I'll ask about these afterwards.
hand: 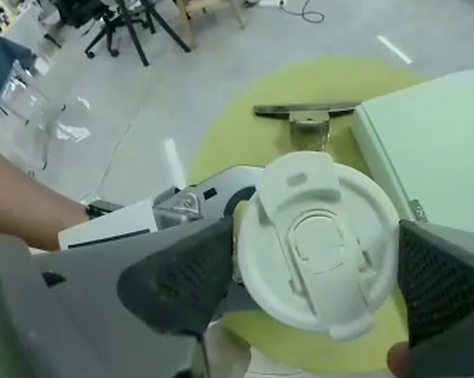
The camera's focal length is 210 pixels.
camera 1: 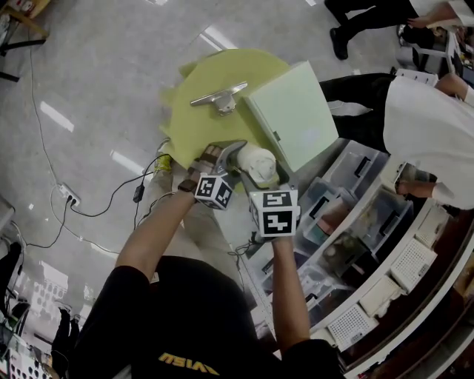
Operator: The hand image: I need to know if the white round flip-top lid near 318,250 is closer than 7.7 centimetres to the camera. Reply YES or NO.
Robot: NO.
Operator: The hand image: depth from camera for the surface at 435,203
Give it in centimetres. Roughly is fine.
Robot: 18 centimetres.
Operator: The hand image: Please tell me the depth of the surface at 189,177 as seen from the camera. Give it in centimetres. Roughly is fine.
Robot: 35 centimetres.
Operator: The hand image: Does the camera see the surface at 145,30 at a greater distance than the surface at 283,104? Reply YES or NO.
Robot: YES.
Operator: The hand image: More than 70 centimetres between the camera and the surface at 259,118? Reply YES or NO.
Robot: NO.
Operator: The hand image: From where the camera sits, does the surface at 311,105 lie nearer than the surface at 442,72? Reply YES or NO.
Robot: YES.
